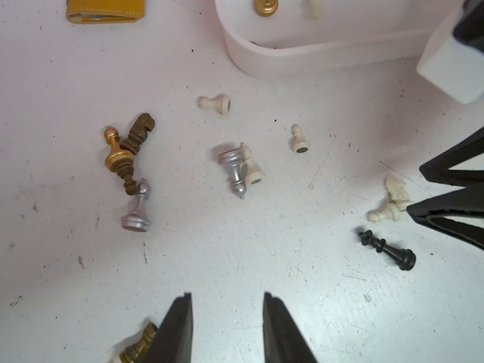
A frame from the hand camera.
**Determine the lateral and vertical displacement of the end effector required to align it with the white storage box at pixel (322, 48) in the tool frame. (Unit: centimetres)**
Move 7.7 centimetres right and 5.7 centimetres up.

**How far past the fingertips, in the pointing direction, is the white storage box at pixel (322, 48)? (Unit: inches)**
6.7 inches in the pointing direction.

